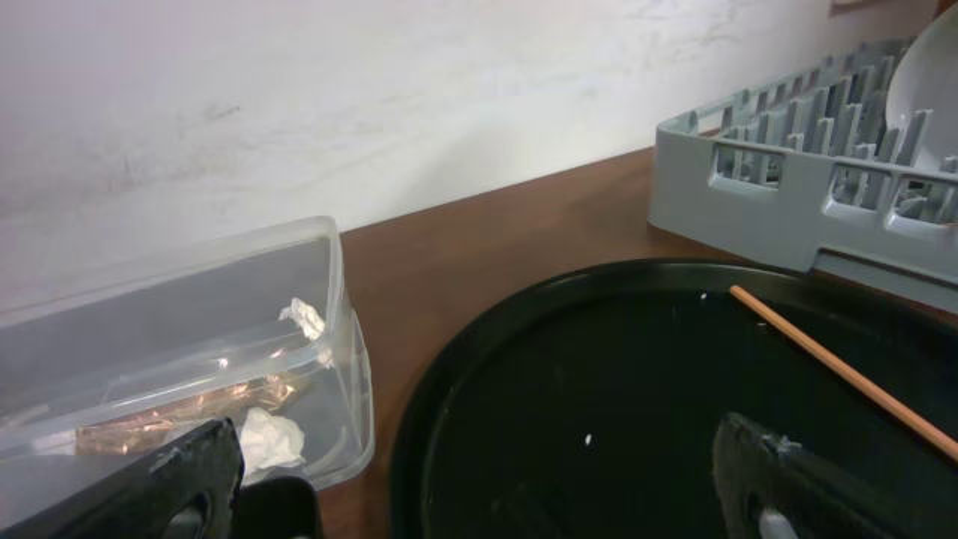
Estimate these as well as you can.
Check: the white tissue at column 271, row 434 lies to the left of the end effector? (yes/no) Yes
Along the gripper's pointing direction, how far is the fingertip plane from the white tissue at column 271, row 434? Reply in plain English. Looking down the gripper's axis, the fingertips are behind the white tissue at column 271, row 434 by 14.6 centimeters.
